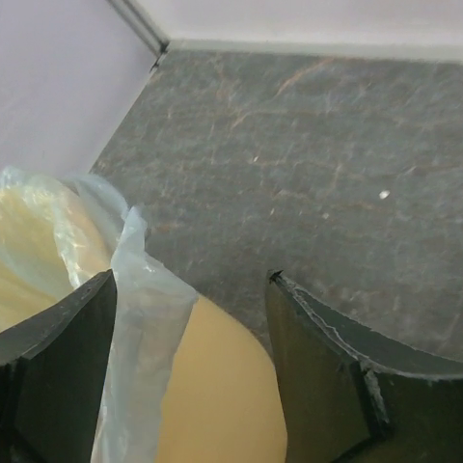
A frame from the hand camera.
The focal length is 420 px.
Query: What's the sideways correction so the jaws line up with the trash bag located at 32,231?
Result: left: 3.9 inches
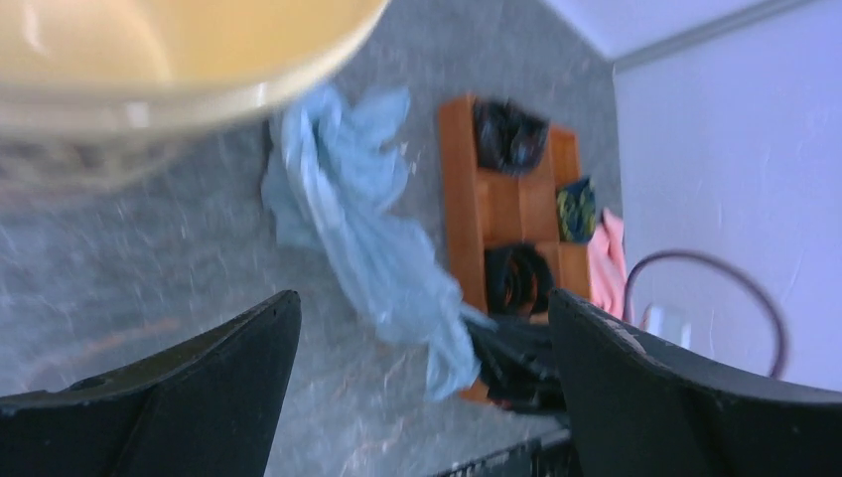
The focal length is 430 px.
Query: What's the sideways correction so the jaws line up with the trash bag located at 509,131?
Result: right: 4.2 inches
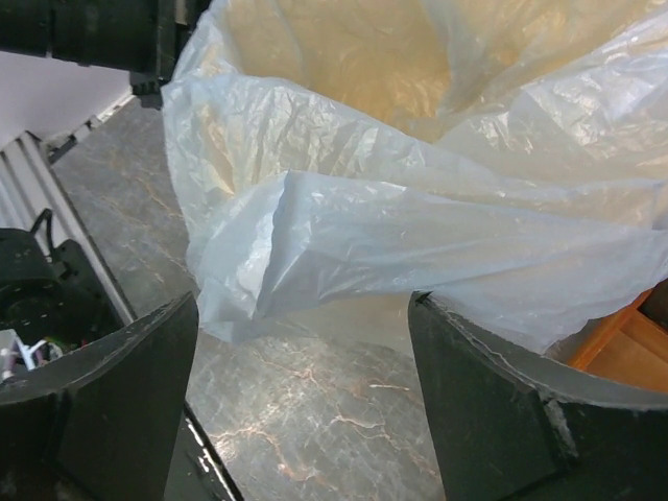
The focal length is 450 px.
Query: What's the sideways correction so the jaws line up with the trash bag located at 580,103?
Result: right: 4.3 inches
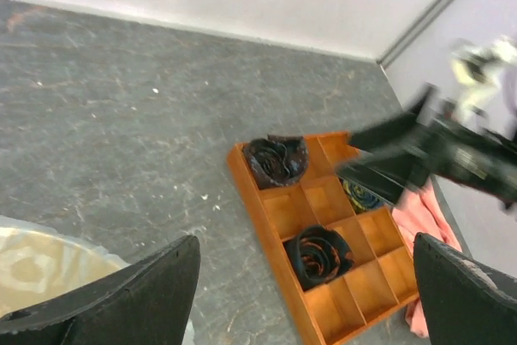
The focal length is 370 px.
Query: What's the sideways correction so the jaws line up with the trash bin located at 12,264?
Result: left: 7.5 inches
